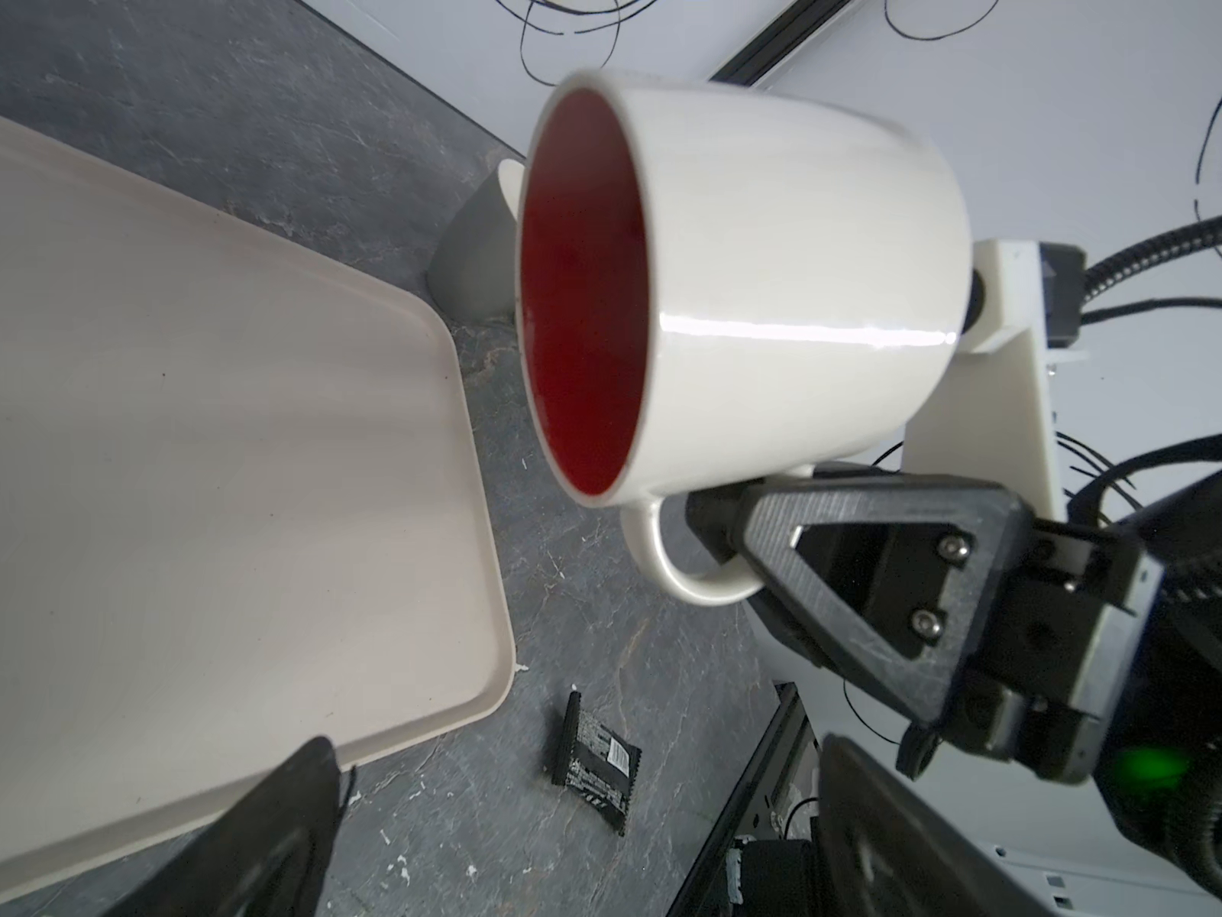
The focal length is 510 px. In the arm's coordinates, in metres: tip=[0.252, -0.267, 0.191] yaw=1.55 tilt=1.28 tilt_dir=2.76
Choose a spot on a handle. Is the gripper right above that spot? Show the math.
Handle: pixel (716, 587)
Spot straight below the gripper: (194, 824)
Offset right in the picture ≈ 0.039 m
Offset up in the picture ≈ 0.042 m
Picture right, in the arm's axes = (cos(yaw), sin(yaw)) = (cos(1.55), sin(1.55)) = (0.021, 1.000)
Picture up, in the arm's axes = (-sin(yaw), cos(yaw)) = (-1.000, 0.021)
Move = offset right · picture right + offset up · picture up = 0.039 · (0.021, 1.000) + 0.042 · (-1.000, 0.021) = (-0.041, 0.040) m
New position = tip + move = (0.252, -0.267) + (-0.041, 0.040) = (0.211, -0.227) m
Length of the move = √((-0.041)² + 0.040²) = 0.057 m
Lined up (within 0.02 m)? 0.057 ≥ 0.02, so no
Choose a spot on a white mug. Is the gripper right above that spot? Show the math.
White mug: pixel (747, 262)
Spot straight below the gripper: (194, 824)
Offset right in the picture ≈ -0.023 m, ignoring height (the point only appears right of the landing spot because of the viewpoint)
Offset up in the picture ≈ 0.064 m
Picture right, in the arm's axes = (cos(yaw), sin(yaw)) = (cos(1.55), sin(1.55)) = (0.021, 1.000)
Picture up, in the arm's axes = (-sin(yaw), cos(yaw)) = (-1.000, 0.021)
Move = offset right · picture right + offset up · picture up = -0.023 · (0.021, 1.000) + 0.064 · (-1.000, 0.021) = (-0.064, -0.022) m
New position = tip + move = (0.252, -0.267) + (-0.064, -0.022) = (0.188, -0.289) m
Length of the move = √((-0.064)² + (-0.022)²) = 0.068 m
Lined up (within 0.02 m)? 0.068 ≥ 0.02, so no
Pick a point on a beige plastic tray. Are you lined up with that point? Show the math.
Beige plastic tray: pixel (176, 568)
Spot straight below the gripper: (194, 824)
Offset right in the picture ≈ -0.039 m
Offset up in the picture ≈ 0.081 m
Picture right, in the arm's axes = (cos(yaw), sin(yaw)) = (cos(1.55), sin(1.55)) = (0.021, 1.000)
Picture up, in the arm's axes = (-sin(yaw), cos(yaw)) = (-1.000, 0.021)
Move = offset right · picture right + offset up · picture up = -0.039 · (0.021, 1.000) + 0.081 · (-1.000, 0.021) = (-0.082, -0.037) m
New position = tip + move = (0.252, -0.267) + (-0.082, -0.037) = (0.170, -0.304) m
Length of the move = √((-0.082)² + (-0.037)²) = 0.090 m
Lined up (within 0.02 m)? 0.090 ≥ 0.02, so no
